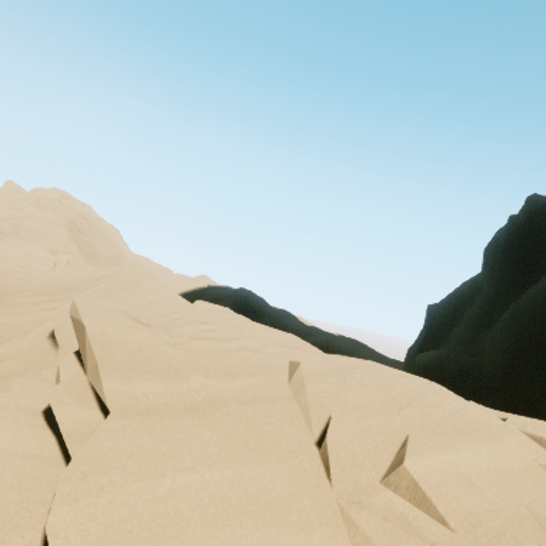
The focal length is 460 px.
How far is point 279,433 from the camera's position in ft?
12.4

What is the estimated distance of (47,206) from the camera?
6155 cm

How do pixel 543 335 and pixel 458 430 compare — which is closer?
pixel 458 430

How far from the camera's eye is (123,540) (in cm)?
256

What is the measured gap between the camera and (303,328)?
73.4 feet

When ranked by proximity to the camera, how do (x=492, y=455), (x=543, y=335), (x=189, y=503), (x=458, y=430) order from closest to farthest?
(x=189, y=503) → (x=492, y=455) → (x=458, y=430) → (x=543, y=335)

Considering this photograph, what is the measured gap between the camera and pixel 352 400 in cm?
411

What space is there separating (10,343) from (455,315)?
18.7 meters

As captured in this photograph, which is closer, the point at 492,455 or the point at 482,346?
the point at 492,455

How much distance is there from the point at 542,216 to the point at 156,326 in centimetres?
1525

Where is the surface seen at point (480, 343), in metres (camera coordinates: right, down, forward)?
(7.41, 2.57, 15.80)

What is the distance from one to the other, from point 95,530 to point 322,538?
1.46m

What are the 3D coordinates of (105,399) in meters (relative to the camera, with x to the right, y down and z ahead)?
(-1.38, 1.06, 3.74)

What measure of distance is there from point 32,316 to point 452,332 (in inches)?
636

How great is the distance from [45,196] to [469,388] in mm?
61281

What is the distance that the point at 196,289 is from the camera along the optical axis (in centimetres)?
2773

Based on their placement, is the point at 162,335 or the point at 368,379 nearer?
the point at 368,379

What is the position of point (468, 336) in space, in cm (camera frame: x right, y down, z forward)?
(748, 249, 1705)

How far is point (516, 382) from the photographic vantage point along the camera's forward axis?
1286cm

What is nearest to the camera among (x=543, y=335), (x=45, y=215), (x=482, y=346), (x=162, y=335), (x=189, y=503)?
(x=189, y=503)

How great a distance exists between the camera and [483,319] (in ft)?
55.2

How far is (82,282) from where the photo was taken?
12.5 metres

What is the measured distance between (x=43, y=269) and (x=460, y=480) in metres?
14.0
